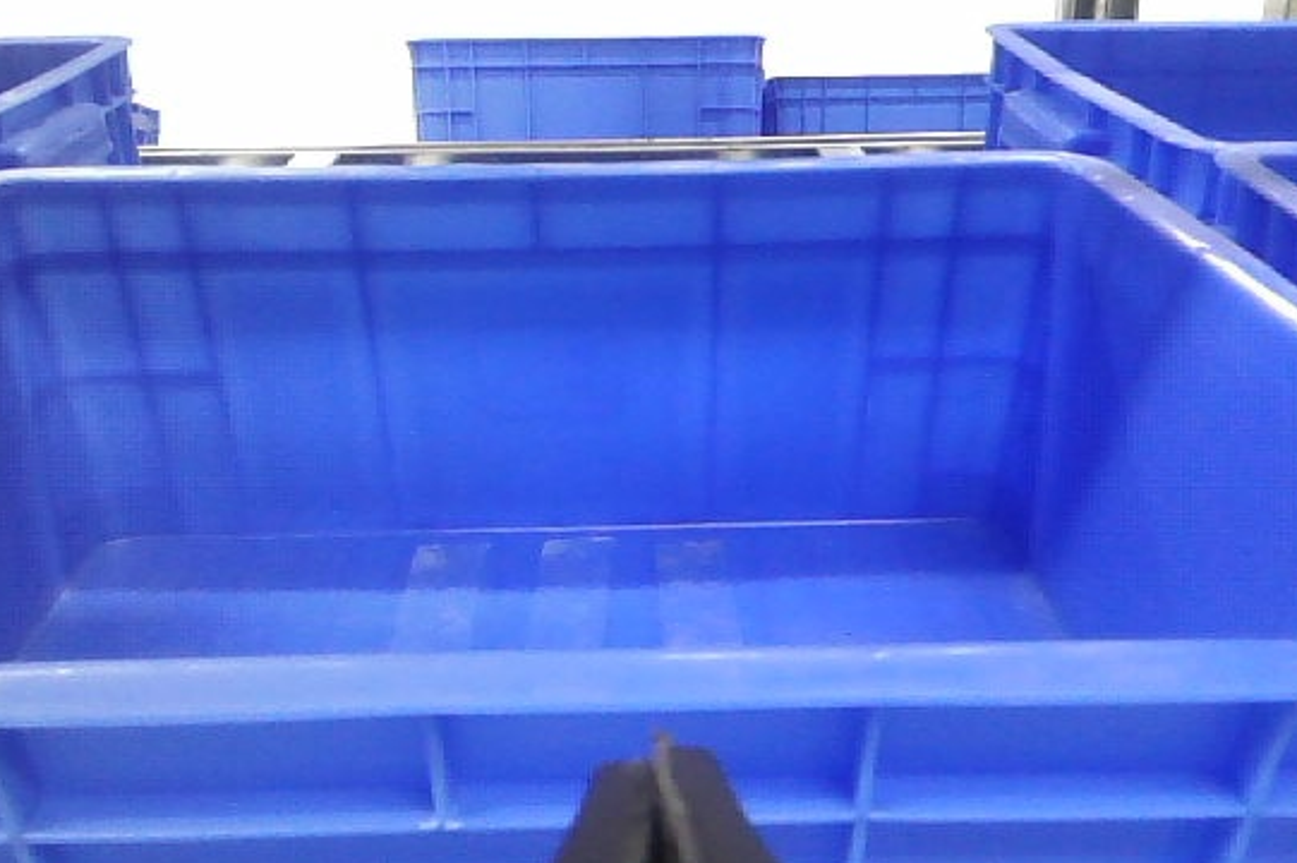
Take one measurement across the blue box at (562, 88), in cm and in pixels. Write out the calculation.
True size ≈ 39.4 cm
Edges: (416, 90), (761, 86)
Size in the image = √((761 − 416)² + (90 − 86)²) = 345 px
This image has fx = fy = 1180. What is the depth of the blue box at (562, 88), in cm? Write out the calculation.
Depth = focal length × true size / size in the image = 1180 × 39.4 / 345 = 134.8 cm
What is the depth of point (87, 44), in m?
0.72
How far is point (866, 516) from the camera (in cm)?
52.2
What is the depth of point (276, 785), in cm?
19.0
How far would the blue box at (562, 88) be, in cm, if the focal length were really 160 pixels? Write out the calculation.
Depth = focal length × true size / size in the image = 160 × 39.4 / 345 = 18.3 cm
